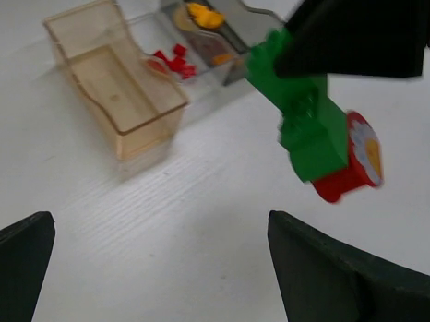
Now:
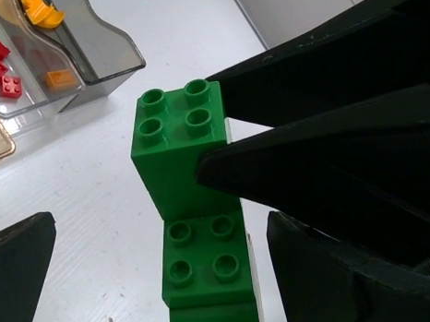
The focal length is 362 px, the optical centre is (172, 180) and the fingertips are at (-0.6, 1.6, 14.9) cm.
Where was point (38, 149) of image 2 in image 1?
[211, 113]
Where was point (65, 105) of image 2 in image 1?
[226, 76]
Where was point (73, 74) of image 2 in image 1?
[230, 51]
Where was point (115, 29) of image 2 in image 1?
[262, 11]
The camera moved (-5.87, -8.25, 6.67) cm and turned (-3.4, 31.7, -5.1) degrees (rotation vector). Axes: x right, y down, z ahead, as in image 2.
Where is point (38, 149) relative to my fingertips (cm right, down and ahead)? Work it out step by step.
Match in image 1: (211, 113)
Lens distortion: small
Corrected for the turn = (211, 113) rotated by (3.4, -31.7, 5.1) degrees = (6, 77)
Parallax in y = 77 - 149 = -72 px
Pixels from centre = 77 - 180 = -103 px
Depth = (focal length · move down - pixels from centre · move ahead) / parallax = (362 · (-8.25) - (-103) · 6.67) / (-72) = (-2986.5 - (-687.01)) / (-72) = -2299.49 / (-72) = 31.9 cm
Right of the camera = (x - centre x) · depth / focal length = (38 - 172) · 31.9 / 362 = -11.8 cm
Down from the camera = (y - centre y) · depth / focal length = (149 - 180) · 31.9 / 362 = -2.7 cm
From the fingertips = (right, down, depth) - fingertips = (-11.8, -2.7, 31.9) - (-0.6, 1.6, 14.9) = (-11.2, -4.3, 17.0) cm
Is that point where the fingertips would close? no
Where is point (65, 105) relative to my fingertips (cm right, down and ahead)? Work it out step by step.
Match in image 1: (226, 76)
Lens distortion: small
Corrected for the turn = (226, 76) rotated by (3.4, -31.7, 5.1) degrees = (27, 40)
Parallax in y = 40 - 105 = -65 px
Pixels from centre = 40 - 180 = -140 px
Depth = (focal length · move down - pixels from centre · move ahead) / parallax = (362 · (-8.25) - (-140) · 6.67) / (-65) = (-2986.5 - (-933.8)) / (-65) = -2052.7 / (-65) = 31.6 cm
Right of the camera = (x - centre x) · depth / focal length = (65 - 172) · 31.6 / 362 = -9.3 cm
Down from the camera = (y - centre y) · depth / focal length = (105 - 180) · 31.6 / 362 = -6.5 cm
From the fingertips = (right, down, depth) - fingertips = (-9.3, -6.5, 31.6) - (-0.6, 1.6, 14.9) = (-8.7, -8.1, 16.7) cm
Is that point where the fingertips would close? no
